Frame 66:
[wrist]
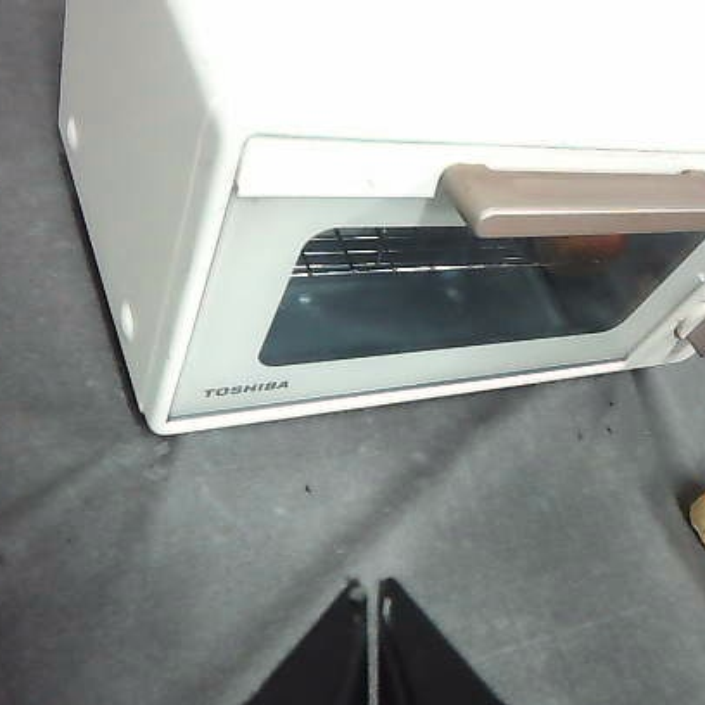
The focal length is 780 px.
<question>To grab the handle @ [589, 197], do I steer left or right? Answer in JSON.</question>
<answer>{"value": "right"}</answer>
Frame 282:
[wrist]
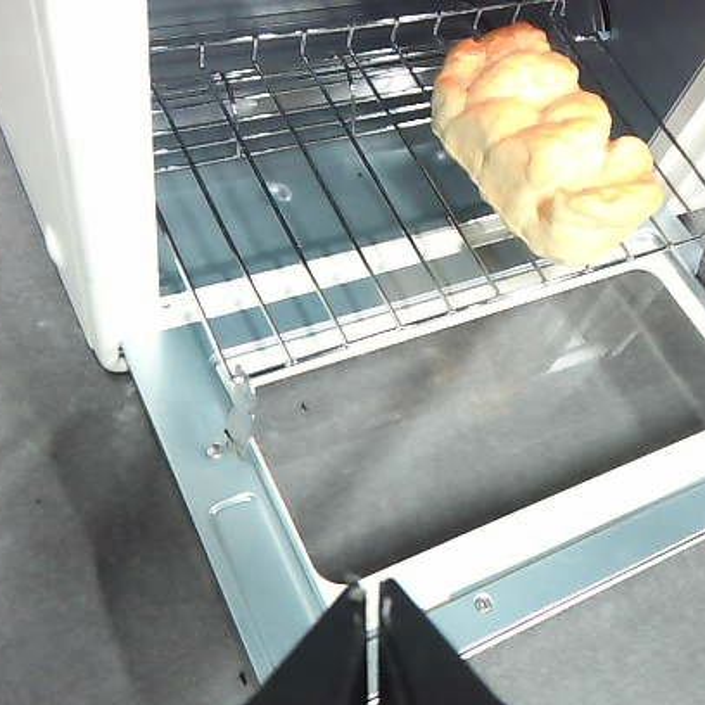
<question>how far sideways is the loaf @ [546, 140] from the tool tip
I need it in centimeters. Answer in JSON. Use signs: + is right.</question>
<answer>{"right_cm": 7}</answer>
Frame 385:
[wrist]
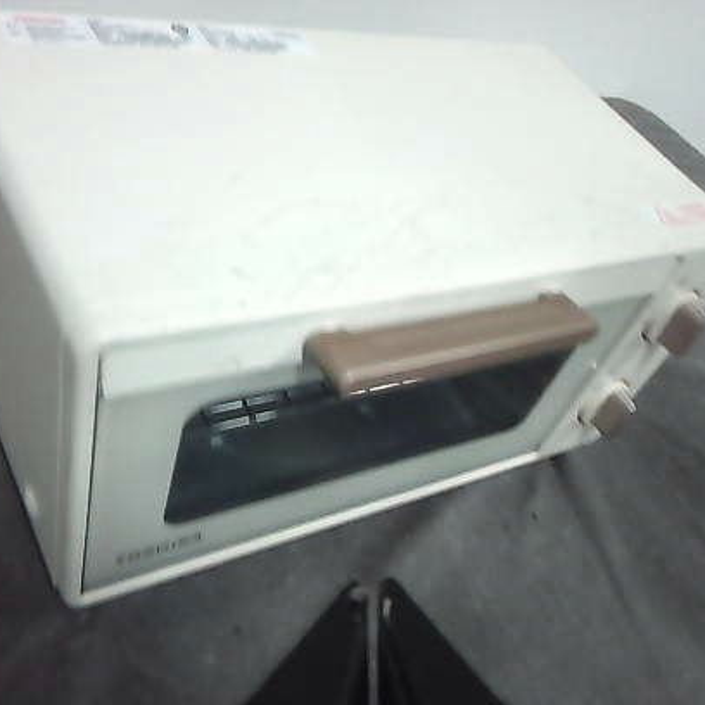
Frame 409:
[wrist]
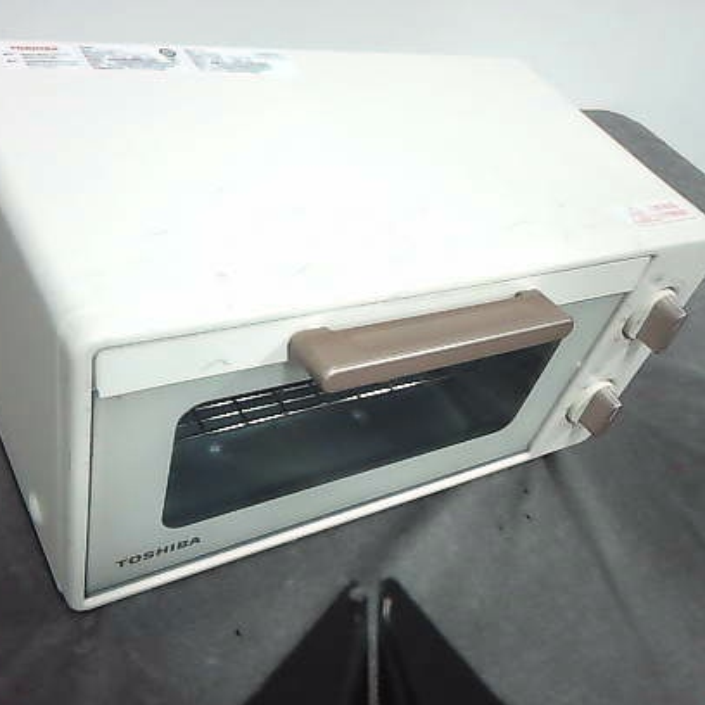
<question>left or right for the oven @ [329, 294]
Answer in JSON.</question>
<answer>{"value": "left"}</answer>
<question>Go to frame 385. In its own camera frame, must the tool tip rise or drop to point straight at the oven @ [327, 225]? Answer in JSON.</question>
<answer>{"value": "up"}</answer>
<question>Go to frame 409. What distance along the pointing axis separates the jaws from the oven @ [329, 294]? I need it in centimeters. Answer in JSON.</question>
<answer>{"value_cm": 19}</answer>
